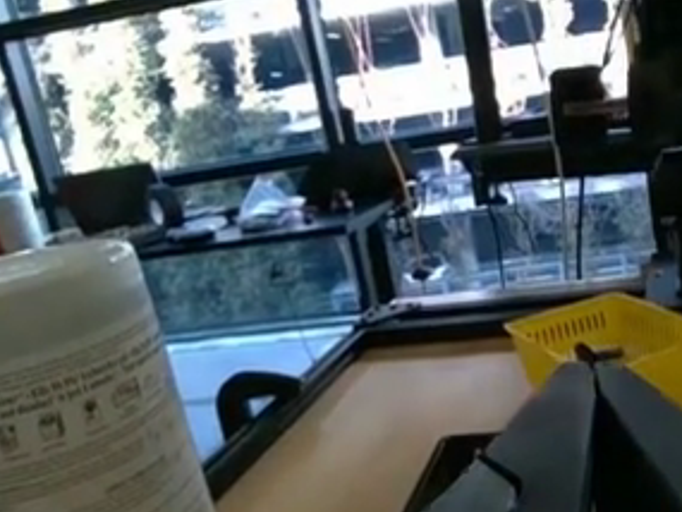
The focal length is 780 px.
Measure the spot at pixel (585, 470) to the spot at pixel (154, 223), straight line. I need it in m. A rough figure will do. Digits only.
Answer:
2.6
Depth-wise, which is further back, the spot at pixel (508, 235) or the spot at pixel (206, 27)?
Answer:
spot at pixel (206, 27)
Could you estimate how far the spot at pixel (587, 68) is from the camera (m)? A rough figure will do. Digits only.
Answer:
0.6
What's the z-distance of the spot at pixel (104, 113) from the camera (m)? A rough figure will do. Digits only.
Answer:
3.9
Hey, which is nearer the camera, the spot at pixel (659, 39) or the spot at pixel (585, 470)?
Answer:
spot at pixel (585, 470)
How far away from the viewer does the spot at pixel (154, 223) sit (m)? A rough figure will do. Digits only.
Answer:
2.6
